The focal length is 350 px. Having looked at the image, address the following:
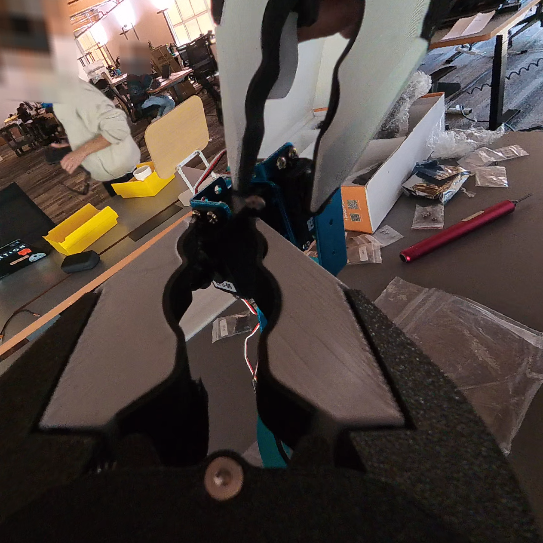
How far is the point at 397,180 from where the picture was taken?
590mm

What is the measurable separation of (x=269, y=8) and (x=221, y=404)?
395 mm

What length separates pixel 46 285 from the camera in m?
1.346

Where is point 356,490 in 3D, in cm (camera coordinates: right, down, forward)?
(1.2, 3.1, 5.4)

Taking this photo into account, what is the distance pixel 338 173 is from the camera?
12.9 cm

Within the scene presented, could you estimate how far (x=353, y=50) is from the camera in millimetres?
114

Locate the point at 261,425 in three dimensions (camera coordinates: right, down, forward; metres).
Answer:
(-0.012, 0.130, 0.304)

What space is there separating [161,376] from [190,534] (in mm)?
29

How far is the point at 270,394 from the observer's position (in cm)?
7.4

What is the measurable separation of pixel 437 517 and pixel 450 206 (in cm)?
58.2

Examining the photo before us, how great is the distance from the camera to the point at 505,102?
2.983 metres

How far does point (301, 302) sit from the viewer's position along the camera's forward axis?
0.303 ft

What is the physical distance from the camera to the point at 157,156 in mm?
1298

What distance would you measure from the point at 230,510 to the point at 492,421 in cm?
35.8

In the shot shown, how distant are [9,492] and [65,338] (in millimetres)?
32

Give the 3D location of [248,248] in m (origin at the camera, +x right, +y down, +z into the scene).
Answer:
(-0.011, -0.011, 0.152)

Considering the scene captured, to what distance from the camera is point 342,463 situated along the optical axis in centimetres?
6.8
